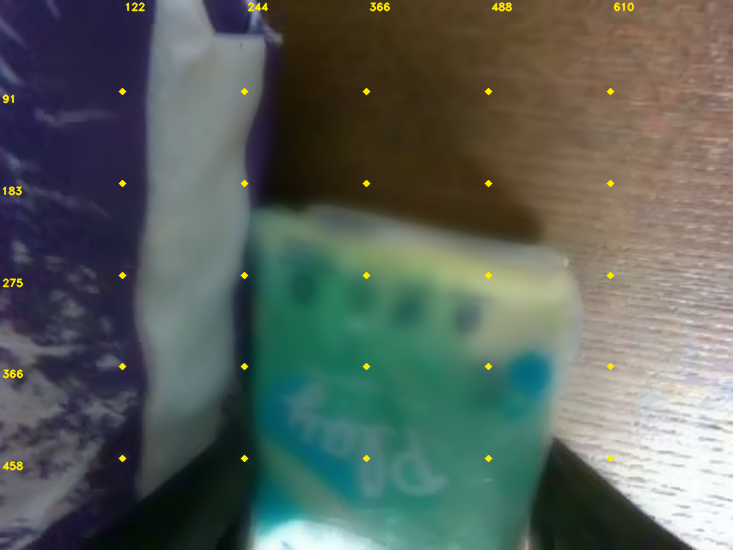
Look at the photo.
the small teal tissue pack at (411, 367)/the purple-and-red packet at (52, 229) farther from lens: small teal tissue pack
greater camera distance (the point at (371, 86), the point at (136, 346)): point at (371, 86)
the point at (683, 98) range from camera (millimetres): 79
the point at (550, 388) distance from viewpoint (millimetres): 71
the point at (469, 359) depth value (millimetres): 70
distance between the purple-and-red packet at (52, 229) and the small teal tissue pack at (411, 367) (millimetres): 47
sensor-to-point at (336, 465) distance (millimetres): 79
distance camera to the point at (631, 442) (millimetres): 98
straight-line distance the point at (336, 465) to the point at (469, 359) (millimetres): 28
